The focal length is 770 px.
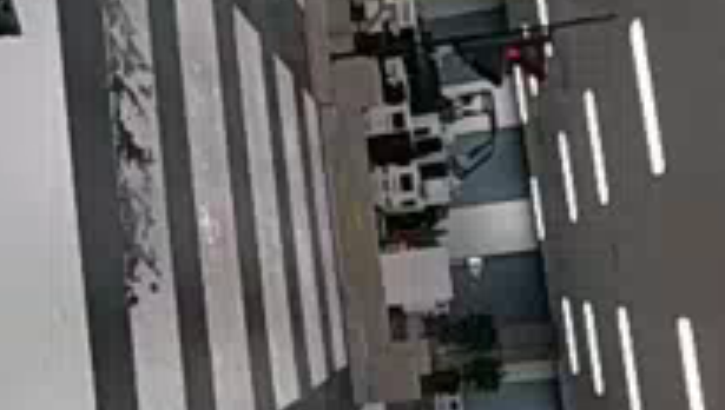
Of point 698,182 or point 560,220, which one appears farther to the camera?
point 560,220

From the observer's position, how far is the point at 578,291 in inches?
440.67

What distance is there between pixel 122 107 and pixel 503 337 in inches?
487.22

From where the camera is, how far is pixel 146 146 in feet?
8.913

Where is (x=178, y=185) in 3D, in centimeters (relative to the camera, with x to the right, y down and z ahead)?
(-72.6, -7.6, 297.0)

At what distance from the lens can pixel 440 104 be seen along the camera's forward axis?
10416 mm

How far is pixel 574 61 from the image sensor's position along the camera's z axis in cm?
938.9

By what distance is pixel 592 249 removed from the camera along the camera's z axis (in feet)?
31.879

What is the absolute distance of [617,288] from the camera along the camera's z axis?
8.634 meters

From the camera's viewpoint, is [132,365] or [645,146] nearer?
[132,365]

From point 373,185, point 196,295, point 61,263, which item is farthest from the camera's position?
point 373,185

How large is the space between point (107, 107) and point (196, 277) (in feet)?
2.894

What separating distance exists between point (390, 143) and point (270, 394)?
573.8 centimetres

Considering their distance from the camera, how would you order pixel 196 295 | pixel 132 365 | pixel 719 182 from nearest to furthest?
pixel 132 365, pixel 196 295, pixel 719 182

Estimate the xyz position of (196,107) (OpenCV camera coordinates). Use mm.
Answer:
(-736, -427, 3342)

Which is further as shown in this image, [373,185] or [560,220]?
[560,220]

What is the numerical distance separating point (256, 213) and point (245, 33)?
1.090 meters

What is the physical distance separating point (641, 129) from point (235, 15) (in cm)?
402.3

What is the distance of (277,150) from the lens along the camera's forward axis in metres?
4.787

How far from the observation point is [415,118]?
32.958 feet

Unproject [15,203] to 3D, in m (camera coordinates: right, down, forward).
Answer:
(-0.249, -0.001, 0.530)

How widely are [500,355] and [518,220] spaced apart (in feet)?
8.071

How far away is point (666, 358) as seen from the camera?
22.731ft
